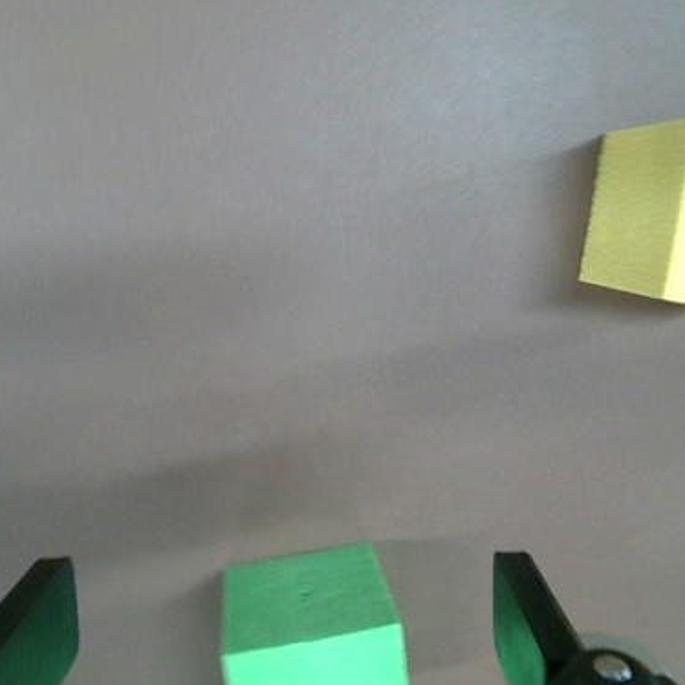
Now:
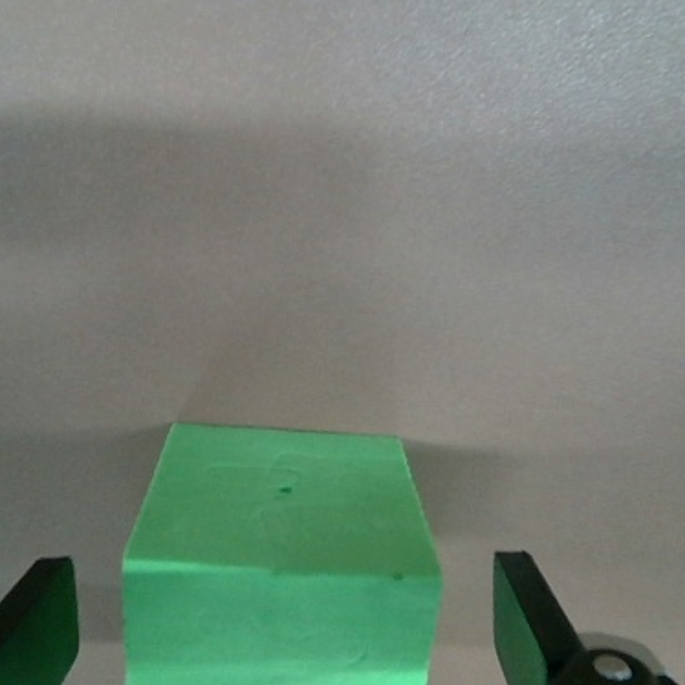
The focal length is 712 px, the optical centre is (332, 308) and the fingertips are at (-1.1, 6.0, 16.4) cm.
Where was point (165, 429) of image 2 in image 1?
[221, 573]
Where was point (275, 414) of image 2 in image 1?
[287, 546]
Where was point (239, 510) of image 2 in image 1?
[280, 612]
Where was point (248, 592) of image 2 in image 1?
[296, 660]
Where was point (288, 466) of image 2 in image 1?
[304, 578]
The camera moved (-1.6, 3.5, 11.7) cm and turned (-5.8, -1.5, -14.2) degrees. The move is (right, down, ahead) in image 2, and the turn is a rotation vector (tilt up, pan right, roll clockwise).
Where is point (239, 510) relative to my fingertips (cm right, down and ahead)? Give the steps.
In image 1: (280, 612)
Lens distortion: small
Without the rotation = (280, 612) rotated by (5.8, 1.5, 14.2) degrees = (239, 511)
Parallax in y = 511 - 510 = 1 px, too small to triangulate
Estimated depth ≈ 14.9 cm
Right of the camera = (x - centre x) * depth / focal length = (239 - 332) * 14.9 / 712 = -1.9 cm
Down from the camera = (y - centre y) * depth / focal length = (510 - 308) * 14.9 / 712 = 4.2 cm
From the fingertips = (right, down, depth) - fingertips = (-1.9, 4.2, 14.9) - (-1.1, 6.0, 16.4) = (-0.8, -1.8, -1.5) cm
Between the fingers? no
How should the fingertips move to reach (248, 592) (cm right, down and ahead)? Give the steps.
In image 1: (296, 660)
Lens distortion: small
Without the rotation = (296, 660) rotated by (5.8, 1.5, 14.2) degrees = (243, 558)
Parallax in y = 558 - 592 = -34 px
Pixels from centre = 558 - 308 = 250 px
Depth = (focal length * move down - pixels from centre * move ahead) / parallax = (712 * 3.5 - 250 * 11.7) / (-34) = (2492 - 2925) / (-34) = -433 / (-34) = 12.7 cm
Right of the camera = (x - centre x) * depth / focal length = (248 - 332) * 12.7 / 712 = -1.5 cm
Down from the camera = (y - centre y) * depth / focal length = (592 - 308) * 12.7 / 712 = 5.1 cm
From the fingertips = (right, down, depth) - fingertips = (-1.5, 5.1, 12.7) - (-1.1, 6.0, 16.4) = (-0.4, -0.9, -3.7) cm
Between the fingers? maybe
